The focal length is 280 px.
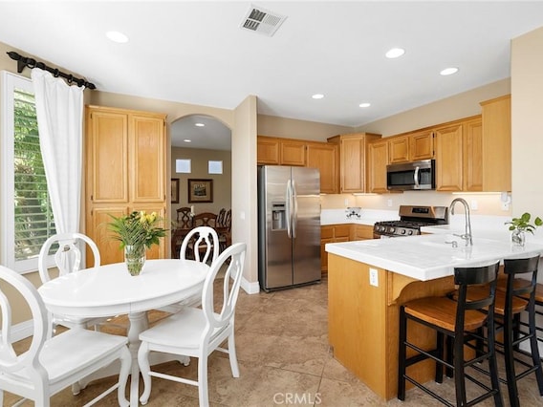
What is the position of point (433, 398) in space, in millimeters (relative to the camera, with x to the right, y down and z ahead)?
(1050, 1268, 1801)

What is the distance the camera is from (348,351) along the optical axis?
2092mm

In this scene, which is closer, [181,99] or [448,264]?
[448,264]

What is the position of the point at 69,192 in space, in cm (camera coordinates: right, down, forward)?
(-214, -12, 288)

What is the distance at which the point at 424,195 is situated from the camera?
417 cm

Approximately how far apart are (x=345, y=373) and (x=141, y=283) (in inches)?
63.7

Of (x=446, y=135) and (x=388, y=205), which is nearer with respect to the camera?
(x=446, y=135)

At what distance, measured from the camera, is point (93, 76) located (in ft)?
10.2

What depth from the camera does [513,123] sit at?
2.39 m

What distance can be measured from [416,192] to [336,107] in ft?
5.93

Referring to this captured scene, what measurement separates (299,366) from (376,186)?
10.6 ft

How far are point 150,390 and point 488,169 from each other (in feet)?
12.2

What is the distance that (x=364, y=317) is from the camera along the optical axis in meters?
1.92

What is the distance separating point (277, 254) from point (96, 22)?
3.18m

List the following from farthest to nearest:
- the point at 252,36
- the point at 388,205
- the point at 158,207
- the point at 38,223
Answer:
the point at 388,205, the point at 158,207, the point at 38,223, the point at 252,36

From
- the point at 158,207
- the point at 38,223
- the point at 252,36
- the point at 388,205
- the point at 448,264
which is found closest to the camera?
the point at 448,264

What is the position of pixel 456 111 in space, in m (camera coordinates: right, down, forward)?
(2.50, -1.25, 3.77)

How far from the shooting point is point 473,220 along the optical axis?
3.58 metres

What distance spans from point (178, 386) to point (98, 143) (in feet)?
9.01

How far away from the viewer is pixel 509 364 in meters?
1.66

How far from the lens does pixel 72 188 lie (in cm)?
290

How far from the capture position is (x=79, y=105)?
3.00 metres
